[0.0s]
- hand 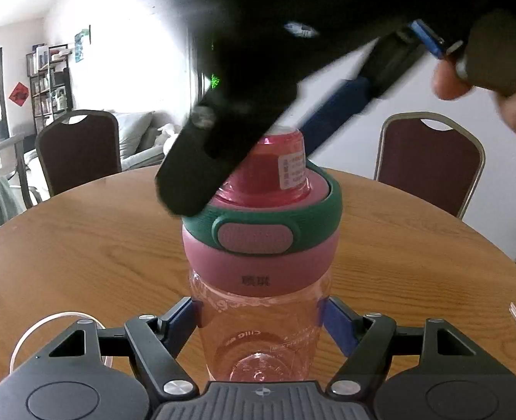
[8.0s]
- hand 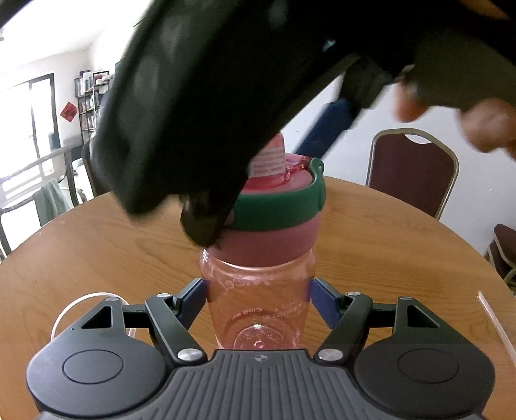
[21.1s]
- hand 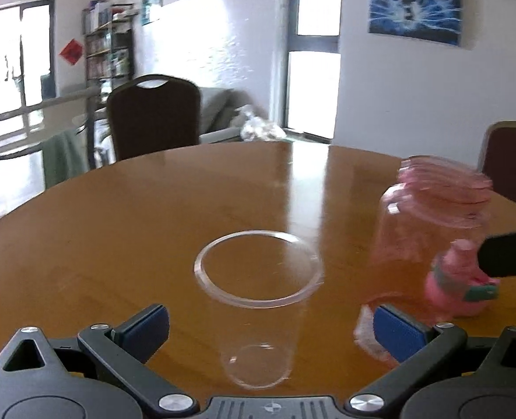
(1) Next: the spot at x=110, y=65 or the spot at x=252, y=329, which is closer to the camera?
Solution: spot at x=252, y=329
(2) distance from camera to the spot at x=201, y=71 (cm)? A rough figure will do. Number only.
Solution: 282
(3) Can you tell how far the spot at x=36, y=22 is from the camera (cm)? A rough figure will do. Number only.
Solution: 372
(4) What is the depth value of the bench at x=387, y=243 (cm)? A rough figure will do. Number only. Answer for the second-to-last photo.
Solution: 38
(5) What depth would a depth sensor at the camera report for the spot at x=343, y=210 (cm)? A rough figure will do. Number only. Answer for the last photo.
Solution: 48
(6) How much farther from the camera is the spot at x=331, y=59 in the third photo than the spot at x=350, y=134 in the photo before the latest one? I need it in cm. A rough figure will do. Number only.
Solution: 50
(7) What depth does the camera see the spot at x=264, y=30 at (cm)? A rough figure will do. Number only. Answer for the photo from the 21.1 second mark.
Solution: 215
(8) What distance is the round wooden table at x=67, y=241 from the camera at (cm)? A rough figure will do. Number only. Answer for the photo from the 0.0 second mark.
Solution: 37
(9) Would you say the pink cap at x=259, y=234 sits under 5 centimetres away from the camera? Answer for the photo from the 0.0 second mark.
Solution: no
